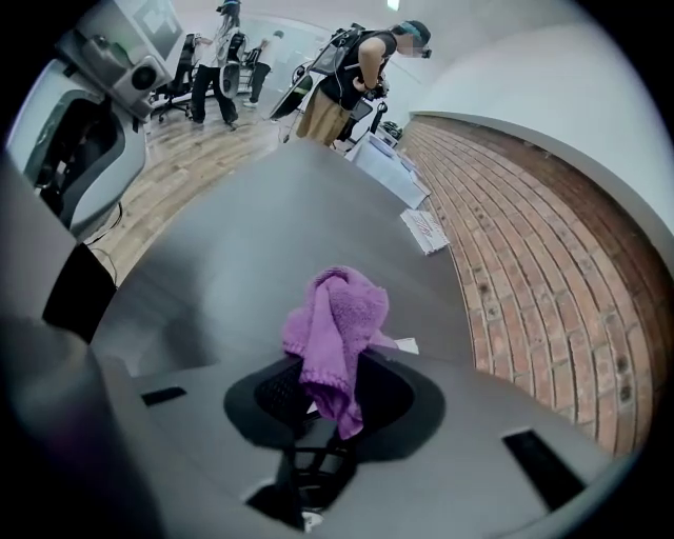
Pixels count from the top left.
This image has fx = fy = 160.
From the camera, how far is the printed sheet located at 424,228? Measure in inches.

It's roughly 20.2 in from the lens.

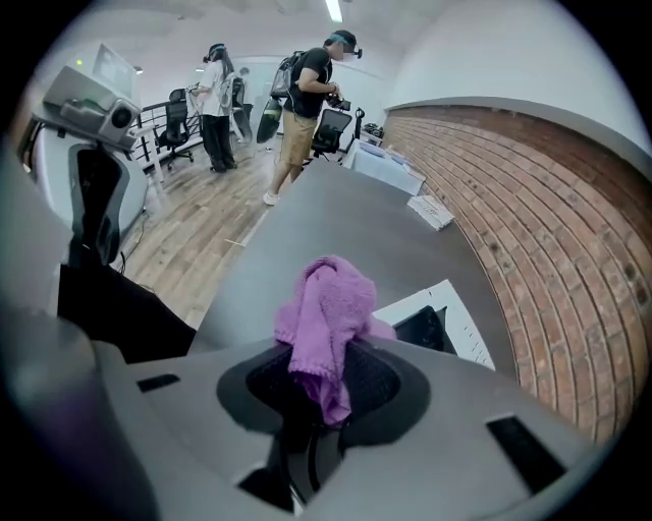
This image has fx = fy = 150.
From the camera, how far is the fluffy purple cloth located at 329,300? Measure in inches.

It's roughly 3.8 in from the lens.

